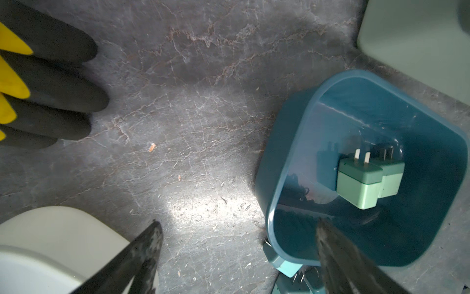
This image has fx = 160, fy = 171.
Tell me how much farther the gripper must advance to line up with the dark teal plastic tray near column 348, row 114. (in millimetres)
139 millimetres
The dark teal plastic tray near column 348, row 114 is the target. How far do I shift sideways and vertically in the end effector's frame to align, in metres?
Right: 0.141 metres; up: 0.024 metres
